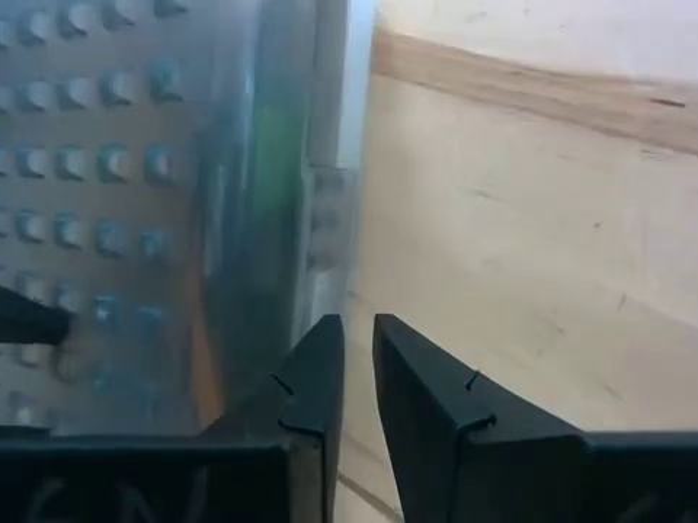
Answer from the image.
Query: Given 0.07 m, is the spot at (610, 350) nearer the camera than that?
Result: no
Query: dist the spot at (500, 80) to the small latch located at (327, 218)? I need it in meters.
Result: about 0.057 m
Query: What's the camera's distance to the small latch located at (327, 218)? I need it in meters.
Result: about 0.128 m
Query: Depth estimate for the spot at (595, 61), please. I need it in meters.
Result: about 0.115 m
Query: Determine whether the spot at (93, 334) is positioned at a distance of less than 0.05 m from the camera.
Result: no
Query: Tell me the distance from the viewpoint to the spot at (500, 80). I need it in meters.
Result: about 0.124 m
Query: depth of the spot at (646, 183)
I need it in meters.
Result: about 0.109 m
